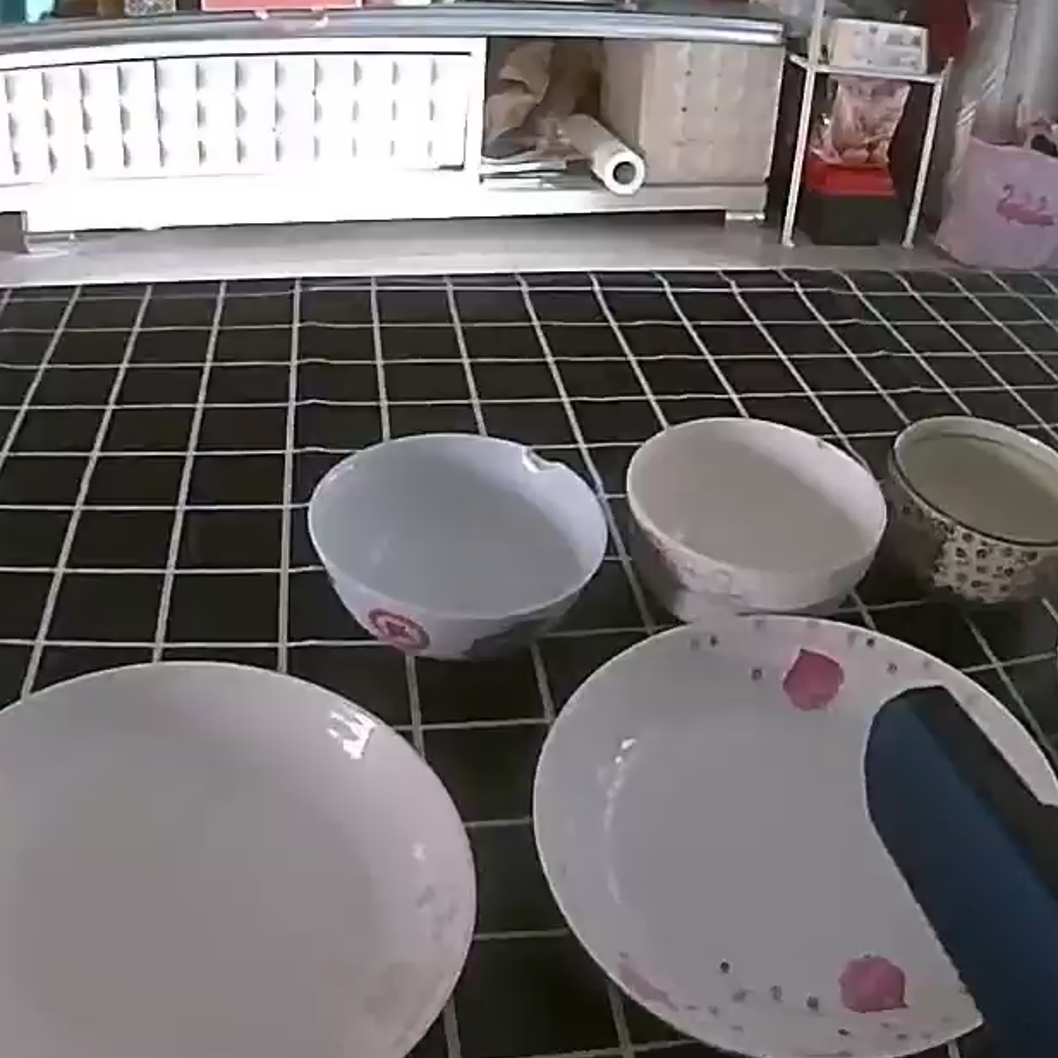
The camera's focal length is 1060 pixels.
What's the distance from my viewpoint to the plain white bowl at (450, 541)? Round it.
44 cm.
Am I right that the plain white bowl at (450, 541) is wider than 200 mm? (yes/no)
No.
